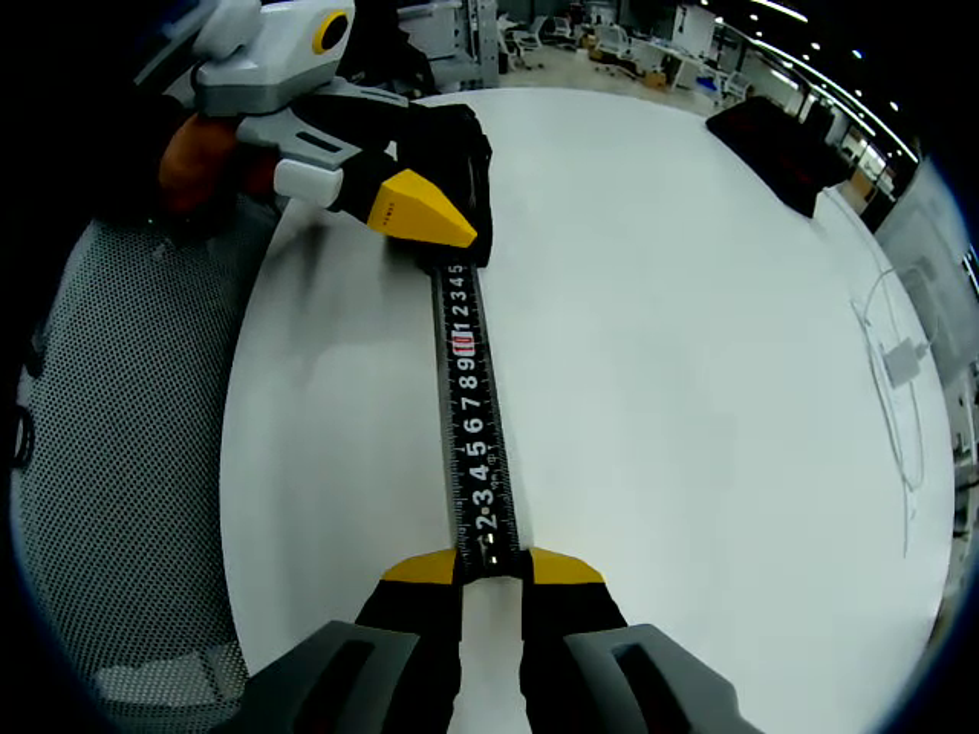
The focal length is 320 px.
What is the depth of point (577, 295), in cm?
17.0
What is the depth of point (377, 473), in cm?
13.8
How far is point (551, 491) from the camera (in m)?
0.133
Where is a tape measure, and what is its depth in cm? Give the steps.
Position in the image: (478, 470)
Endpoints: (443, 425), (499, 417)
Span in pixels = √((499 - 443)² + (425 - 417)²) = 57 px
Physical span ≈ 2.2 cm
Distance from the camera = focal length · physical span / span in pixels = 320 · 2.2 / 57 = 12.4 cm
